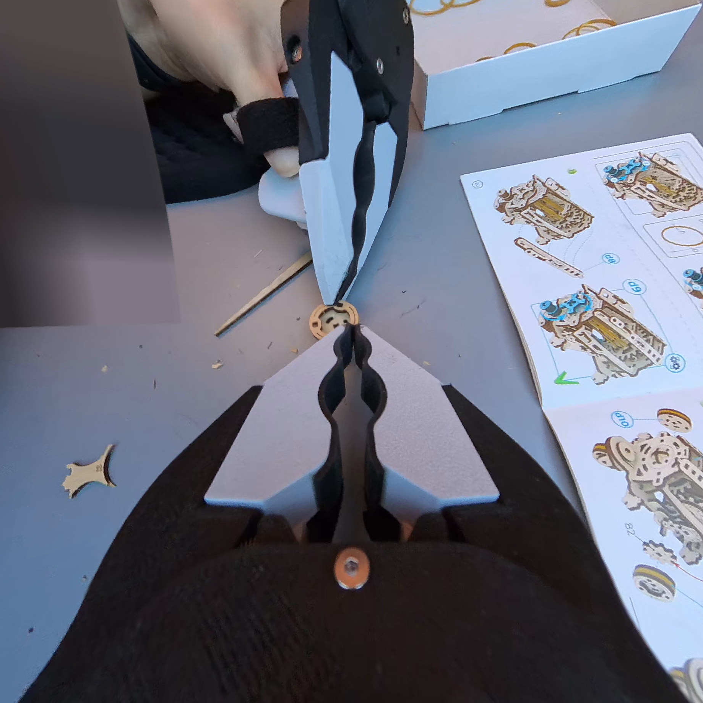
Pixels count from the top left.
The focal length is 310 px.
camera depth of point (494, 106) (mm) = 213
point (494, 106) to point (9, 508) dist (mm) = 371
point (9, 508) depth (mm) = 157
point (539, 405) distance to camera (mm) = 142
